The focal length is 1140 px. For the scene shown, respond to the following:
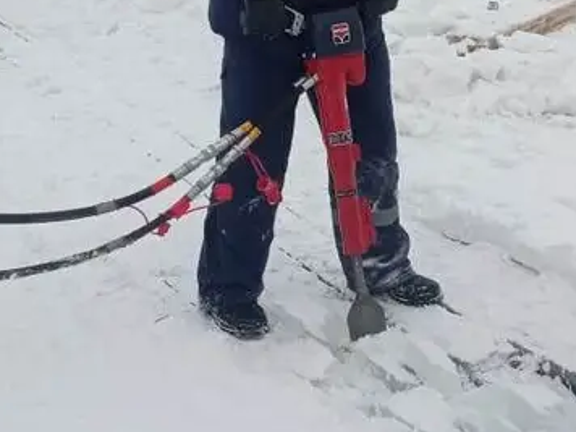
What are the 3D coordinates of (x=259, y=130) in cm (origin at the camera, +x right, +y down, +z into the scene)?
(-9, -28, 375)

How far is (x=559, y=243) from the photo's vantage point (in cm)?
424

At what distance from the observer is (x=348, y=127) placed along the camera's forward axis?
3.79 metres

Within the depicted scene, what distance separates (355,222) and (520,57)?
222cm

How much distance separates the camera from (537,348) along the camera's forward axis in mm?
3794

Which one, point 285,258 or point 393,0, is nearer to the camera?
point 393,0

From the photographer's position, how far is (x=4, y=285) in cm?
436

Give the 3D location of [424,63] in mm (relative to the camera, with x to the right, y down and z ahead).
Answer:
(683, -762, 5659)

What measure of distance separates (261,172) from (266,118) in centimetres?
19

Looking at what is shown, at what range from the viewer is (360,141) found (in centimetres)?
402

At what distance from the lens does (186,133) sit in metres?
5.57

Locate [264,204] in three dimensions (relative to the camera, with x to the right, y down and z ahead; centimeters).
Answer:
(-8, -4, 394)

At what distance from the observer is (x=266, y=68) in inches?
148

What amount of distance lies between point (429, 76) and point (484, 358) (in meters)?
2.16

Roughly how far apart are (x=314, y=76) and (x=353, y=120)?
1.03 ft

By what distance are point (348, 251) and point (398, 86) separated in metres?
1.93

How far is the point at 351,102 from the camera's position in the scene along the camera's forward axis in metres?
3.94

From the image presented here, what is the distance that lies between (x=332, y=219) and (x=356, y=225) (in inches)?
20.2

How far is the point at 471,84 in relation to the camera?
558cm
